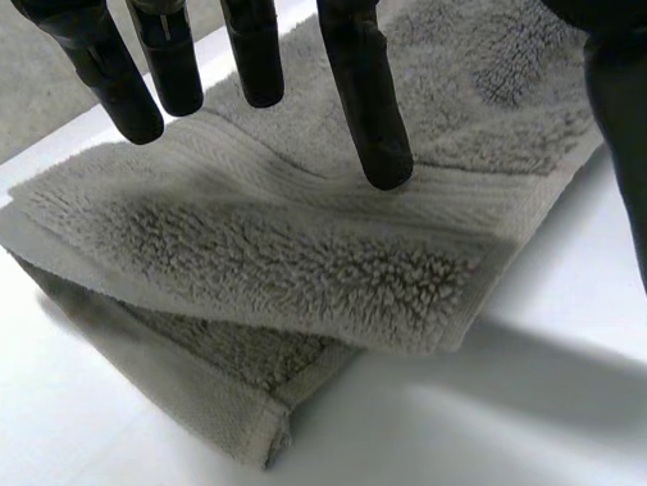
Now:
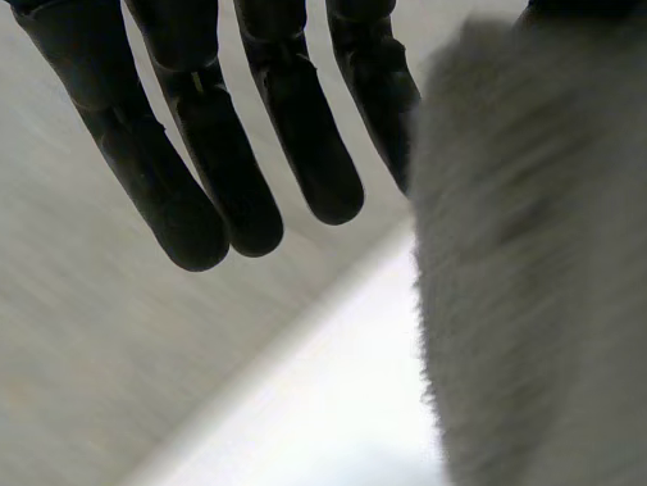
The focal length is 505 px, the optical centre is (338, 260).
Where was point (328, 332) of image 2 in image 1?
[83, 120]
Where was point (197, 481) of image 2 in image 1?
out of view
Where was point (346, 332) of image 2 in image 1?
[96, 119]
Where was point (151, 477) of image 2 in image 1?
out of view
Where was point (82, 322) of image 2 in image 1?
out of view
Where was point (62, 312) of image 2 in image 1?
out of view
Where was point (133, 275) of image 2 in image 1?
out of view
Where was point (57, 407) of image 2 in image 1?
out of view
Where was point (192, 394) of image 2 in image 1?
out of view
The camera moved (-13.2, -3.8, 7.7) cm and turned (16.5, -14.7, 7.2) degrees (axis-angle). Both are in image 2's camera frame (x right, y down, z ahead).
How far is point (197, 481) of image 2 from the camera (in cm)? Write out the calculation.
Same point in image 1: out of view, so can't triangulate
Depth ≈ 46.9 cm
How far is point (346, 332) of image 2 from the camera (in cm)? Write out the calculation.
Same point in image 1: (96, 119)
Lens distortion: small
With the camera's turn undone = (96, 119) rotated by (-16.5, 14.7, -7.2) degrees = (240, 294)
Shift in x = 240 - 346 = -106 px
Pixels from centre = 240 - 338 = -98 px
Depth = (focal length · move right - pixels from centre · move ahead) / shift = (505 · (-13.2) - (-98) · 7.7) / (-106) = (-6666 - (-754.6)) / (-106) = -5911.4 / (-106) = 55.8 cm
